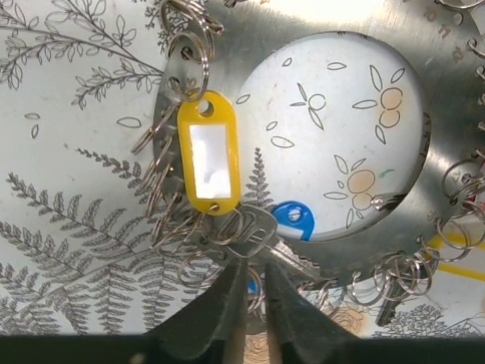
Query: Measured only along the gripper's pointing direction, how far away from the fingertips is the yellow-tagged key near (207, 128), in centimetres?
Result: 3.8 cm
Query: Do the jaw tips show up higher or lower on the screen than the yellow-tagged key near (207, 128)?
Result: Lower
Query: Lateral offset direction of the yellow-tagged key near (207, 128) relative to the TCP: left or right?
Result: Left
